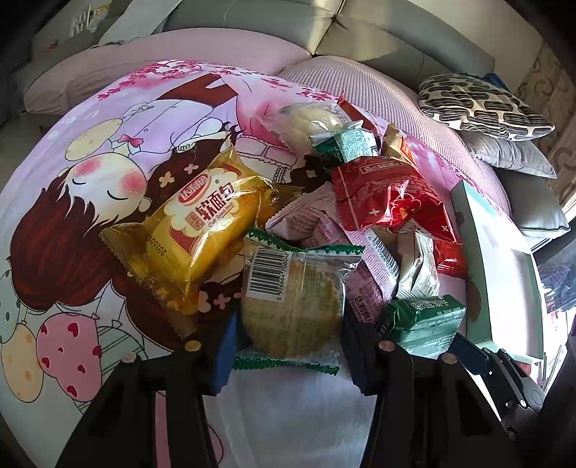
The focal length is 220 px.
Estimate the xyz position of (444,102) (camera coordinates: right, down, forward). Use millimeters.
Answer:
(393, -363, 353)

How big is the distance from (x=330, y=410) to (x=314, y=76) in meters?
0.515

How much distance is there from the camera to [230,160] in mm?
115

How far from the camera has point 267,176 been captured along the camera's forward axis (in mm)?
172

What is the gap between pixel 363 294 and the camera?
116mm

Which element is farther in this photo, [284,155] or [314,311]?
[284,155]

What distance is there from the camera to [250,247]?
0.363ft

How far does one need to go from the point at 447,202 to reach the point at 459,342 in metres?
0.201

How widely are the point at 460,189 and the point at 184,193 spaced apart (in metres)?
0.319

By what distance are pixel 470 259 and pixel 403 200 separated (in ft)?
0.529

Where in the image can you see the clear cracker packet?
(293, 306)

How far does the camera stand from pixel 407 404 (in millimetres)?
46

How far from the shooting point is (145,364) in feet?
0.215

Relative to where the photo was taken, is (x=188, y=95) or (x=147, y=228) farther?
(x=188, y=95)

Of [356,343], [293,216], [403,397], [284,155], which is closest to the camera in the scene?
[403,397]

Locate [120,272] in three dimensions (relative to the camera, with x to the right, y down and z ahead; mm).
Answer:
(-103, 15, 108)

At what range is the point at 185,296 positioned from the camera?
0.116 metres

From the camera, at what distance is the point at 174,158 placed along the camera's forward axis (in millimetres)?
154
